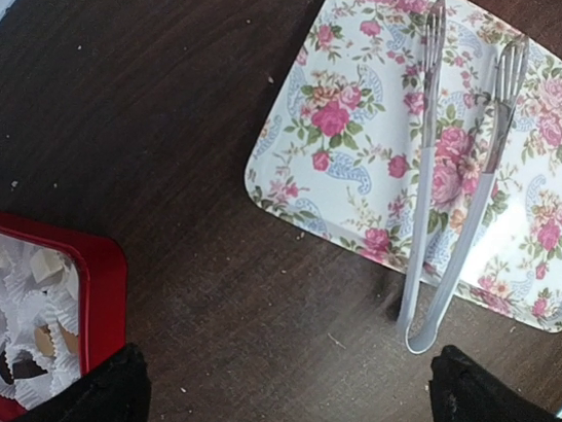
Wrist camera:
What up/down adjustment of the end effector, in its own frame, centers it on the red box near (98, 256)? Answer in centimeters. 4.2 centimeters down
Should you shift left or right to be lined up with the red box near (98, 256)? Left
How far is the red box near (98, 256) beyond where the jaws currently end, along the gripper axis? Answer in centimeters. Roughly 11.0 centimeters
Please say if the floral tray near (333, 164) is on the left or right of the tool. Right
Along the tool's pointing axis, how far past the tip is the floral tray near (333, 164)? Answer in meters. Roughly 0.159 meters
